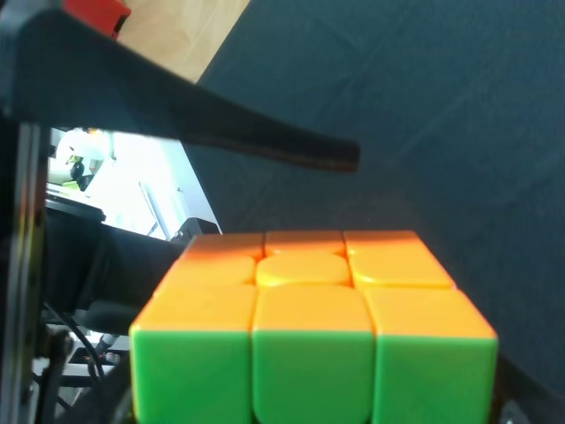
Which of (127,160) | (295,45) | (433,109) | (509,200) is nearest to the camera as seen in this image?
(509,200)

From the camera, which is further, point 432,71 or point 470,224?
point 432,71

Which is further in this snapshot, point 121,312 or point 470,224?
point 121,312

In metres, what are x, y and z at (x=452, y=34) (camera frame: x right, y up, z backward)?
(0.128, 0.136, -0.411)

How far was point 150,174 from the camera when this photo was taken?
1284mm

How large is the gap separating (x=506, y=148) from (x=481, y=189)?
0.100 feet

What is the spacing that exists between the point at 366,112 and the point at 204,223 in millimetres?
194

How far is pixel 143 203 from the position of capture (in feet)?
3.952

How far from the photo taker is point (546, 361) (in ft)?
1.028

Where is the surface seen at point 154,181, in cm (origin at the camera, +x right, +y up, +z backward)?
(-30.6, 7.5, -126.6)

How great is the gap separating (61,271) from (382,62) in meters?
0.310

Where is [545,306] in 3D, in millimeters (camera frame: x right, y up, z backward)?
(153, -55, -319)

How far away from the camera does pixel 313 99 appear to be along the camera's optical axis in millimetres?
508

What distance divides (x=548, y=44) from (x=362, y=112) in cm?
15.0

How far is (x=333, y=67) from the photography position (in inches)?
19.68

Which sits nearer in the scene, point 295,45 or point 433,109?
point 433,109

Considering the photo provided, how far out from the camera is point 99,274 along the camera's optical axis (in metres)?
0.441

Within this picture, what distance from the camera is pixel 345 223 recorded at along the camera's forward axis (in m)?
0.442

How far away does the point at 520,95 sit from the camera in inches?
14.18

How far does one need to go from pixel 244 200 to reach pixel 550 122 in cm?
29.5

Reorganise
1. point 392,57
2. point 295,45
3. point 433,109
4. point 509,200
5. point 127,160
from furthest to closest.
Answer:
point 127,160 > point 295,45 > point 392,57 > point 433,109 > point 509,200

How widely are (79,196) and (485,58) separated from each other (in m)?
1.252

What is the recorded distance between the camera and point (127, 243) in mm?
470
